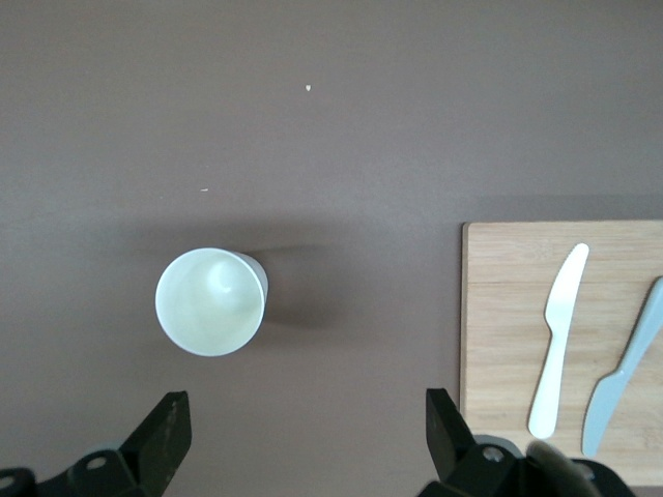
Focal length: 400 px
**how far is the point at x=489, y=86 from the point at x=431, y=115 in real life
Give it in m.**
0.056 metres

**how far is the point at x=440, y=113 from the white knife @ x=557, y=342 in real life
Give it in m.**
0.223 metres

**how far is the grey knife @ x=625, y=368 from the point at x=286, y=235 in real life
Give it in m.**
0.318 metres

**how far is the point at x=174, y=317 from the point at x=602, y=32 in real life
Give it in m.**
0.425 metres

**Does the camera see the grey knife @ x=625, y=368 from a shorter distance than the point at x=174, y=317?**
nope

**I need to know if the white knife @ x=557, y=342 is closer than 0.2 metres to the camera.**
nope

